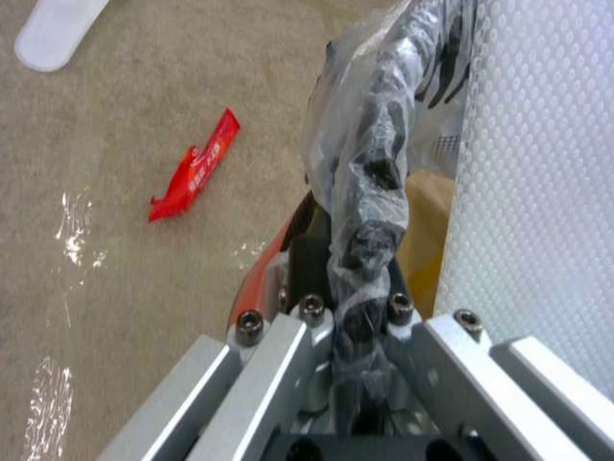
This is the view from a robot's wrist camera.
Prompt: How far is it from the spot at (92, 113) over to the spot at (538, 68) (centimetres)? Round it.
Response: 63 cm

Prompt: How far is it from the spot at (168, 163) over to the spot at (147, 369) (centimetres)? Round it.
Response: 26 cm

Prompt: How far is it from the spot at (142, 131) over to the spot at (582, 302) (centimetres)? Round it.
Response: 61 cm

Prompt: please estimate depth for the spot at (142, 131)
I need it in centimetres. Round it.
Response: 56 cm

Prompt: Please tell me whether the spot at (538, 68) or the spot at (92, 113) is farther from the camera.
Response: the spot at (92, 113)

